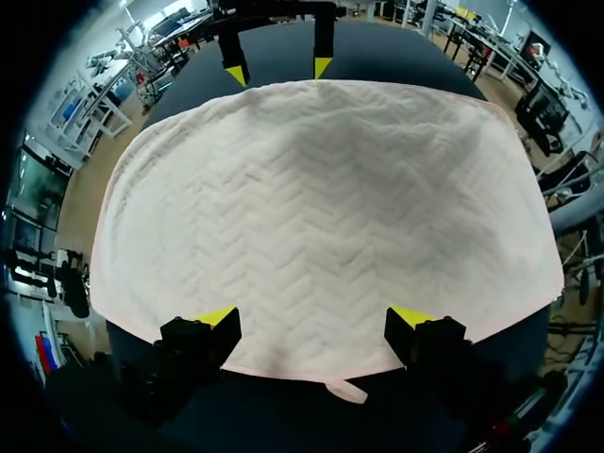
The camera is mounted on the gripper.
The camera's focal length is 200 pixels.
### Guess how far the point at (361,125) is from the lens. [centimetres]
17.9 centimetres

### how far is the point at (384,130) from the point at (449,126) in real life
[centimetres]
9.9 centimetres

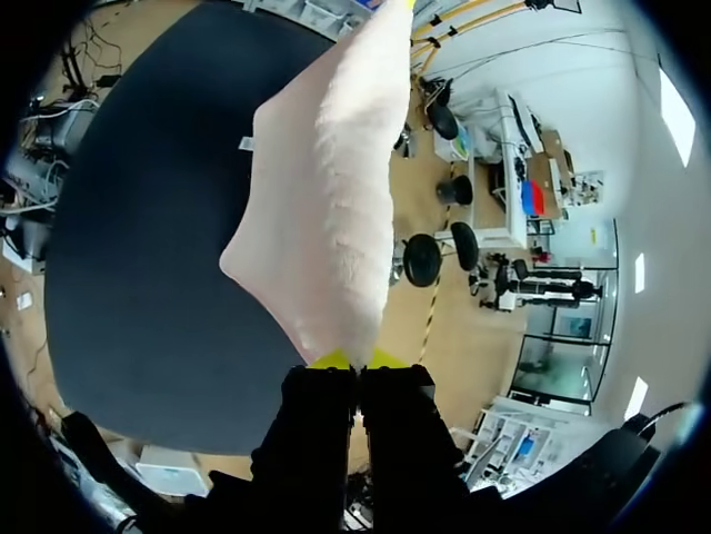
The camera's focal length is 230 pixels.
### Guess how far the point at (446,175) is from the lens. [centimetres]
195.7 centimetres

### how far is the point at (536,231) from the point at (172,229) in real life
[centimetres]
430.2 centimetres

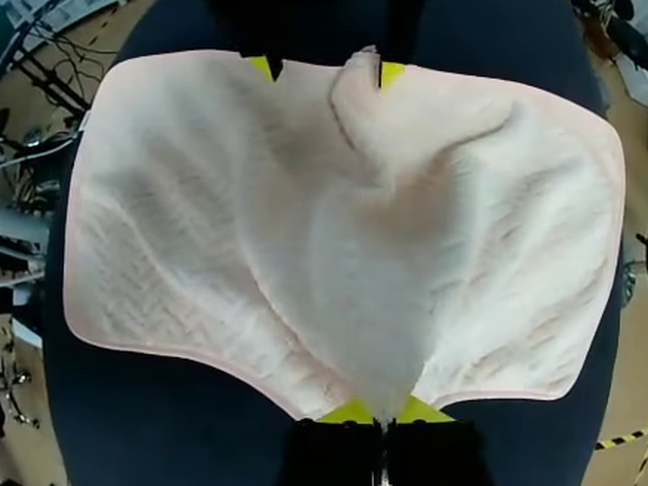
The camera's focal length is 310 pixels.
### Guess how far the point at (414,100) is from the lens. [centimetres]
25.5 centimetres

### how far is the point at (433,381) from the point at (263,374) in real life
[centimetres]
13.9 centimetres

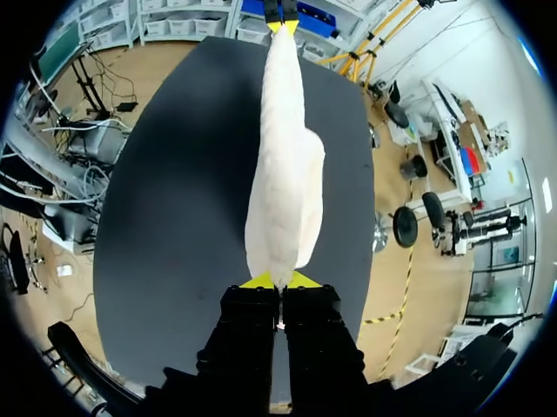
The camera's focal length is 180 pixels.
### Guess how far the point at (191,271) is from the lens. [centimetres]
31.1 centimetres

### how far is the point at (191,271) from the point at (400,300) in real life
[centimetres]
186.7 centimetres

